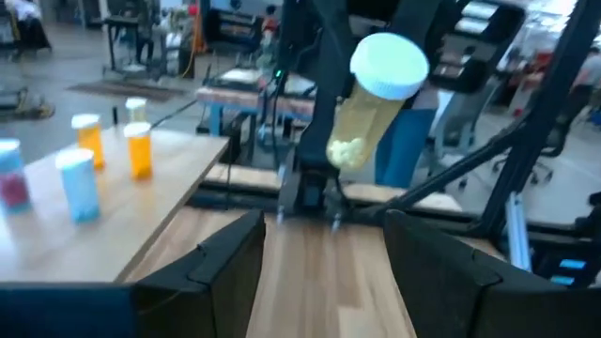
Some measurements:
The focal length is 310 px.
(1) If you cut out the yellow bottle seen at x=84, y=121 and the white cap seen at x=389, y=61 and pasted them in a row reversing their left-to-right order, which would be leftmost, the white cap seen at x=389, y=61 or the yellow bottle seen at x=84, y=121?
a: the yellow bottle
b: the white cap
Solution: b
(2) If the camera faces along -z, as in OpenGL, which would have the smaller z coordinate, the yellow bottle seen at x=84, y=121 or the white cap seen at x=389, y=61?
a: the white cap
b: the yellow bottle
Solution: b
(3) If the white cap seen at x=389, y=61 tows the yellow bottle seen at x=84, y=121 behind it, which way is the pair heading in the image, left or right?
a: right
b: left
Solution: a
(4) Would the white cap seen at x=389, y=61 need a longer hook than the yellow bottle seen at x=84, y=121 to pull it in to the camera?
a: yes
b: no
Solution: b
